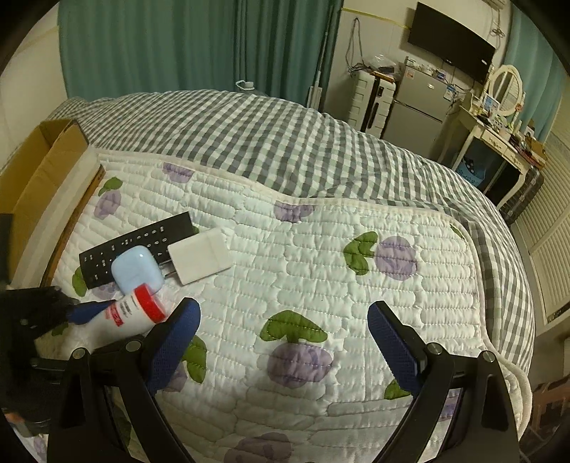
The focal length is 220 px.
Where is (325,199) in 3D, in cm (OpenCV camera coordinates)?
(4.5, -4.3, 23.6)

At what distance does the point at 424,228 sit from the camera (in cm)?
19.8

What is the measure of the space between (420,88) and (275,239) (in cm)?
162.2

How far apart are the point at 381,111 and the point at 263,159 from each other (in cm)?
148.5

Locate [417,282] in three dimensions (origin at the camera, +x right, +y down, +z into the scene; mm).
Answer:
(121, 40, 172)

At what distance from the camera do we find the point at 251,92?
1.267 m

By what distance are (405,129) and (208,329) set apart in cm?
174.7

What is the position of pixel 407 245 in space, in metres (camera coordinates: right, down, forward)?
(0.120, 0.007, 0.193)

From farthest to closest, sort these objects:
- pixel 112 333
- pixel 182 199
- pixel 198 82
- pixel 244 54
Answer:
pixel 244 54
pixel 198 82
pixel 182 199
pixel 112 333

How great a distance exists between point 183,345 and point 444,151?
2.183 m

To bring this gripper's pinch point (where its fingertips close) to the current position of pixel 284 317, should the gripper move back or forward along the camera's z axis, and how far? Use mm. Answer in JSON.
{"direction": "forward", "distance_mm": 47}

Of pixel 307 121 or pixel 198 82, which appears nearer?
pixel 307 121

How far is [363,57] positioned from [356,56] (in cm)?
6.1

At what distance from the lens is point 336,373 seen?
0.463 ft

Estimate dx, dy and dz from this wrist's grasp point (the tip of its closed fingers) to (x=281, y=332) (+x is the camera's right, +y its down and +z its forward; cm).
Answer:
(-0.4, 4.0, 3.9)

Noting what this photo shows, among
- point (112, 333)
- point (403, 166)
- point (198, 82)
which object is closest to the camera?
point (112, 333)

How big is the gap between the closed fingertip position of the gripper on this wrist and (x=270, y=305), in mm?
60

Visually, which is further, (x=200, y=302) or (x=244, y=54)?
(x=244, y=54)

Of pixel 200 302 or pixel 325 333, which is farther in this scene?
pixel 200 302

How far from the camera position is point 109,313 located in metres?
0.130

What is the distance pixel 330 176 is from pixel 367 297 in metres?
0.161

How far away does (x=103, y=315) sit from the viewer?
127 mm

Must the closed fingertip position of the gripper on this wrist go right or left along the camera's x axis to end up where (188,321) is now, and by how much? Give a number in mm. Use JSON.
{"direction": "left", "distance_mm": 47}

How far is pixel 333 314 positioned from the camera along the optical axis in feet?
0.566

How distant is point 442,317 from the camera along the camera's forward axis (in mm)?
146

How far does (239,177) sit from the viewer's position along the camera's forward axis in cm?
23.3

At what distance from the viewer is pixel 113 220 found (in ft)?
0.670
